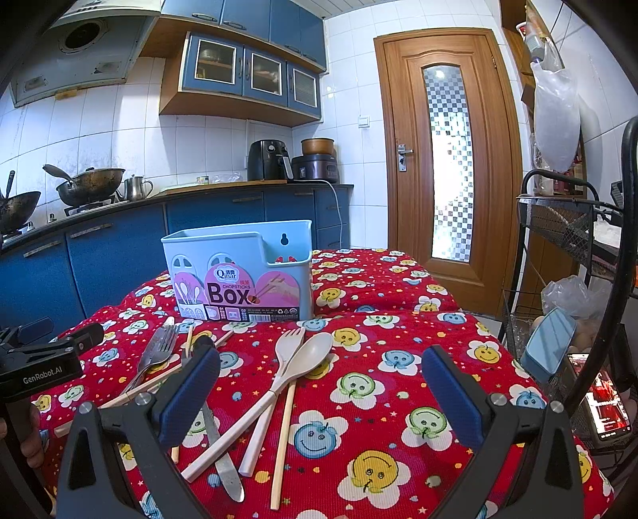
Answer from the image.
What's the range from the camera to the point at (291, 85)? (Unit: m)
Looks like 1.241 metres.
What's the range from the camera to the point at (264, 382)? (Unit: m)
Looks like 0.182 metres.
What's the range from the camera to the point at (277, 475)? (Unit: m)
Looks like 0.099 metres.
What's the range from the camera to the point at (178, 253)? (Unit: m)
Looks like 0.262 metres.
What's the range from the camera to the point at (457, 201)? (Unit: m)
Looks like 1.241 metres.
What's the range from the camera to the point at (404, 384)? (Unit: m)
Looks like 0.168 metres.
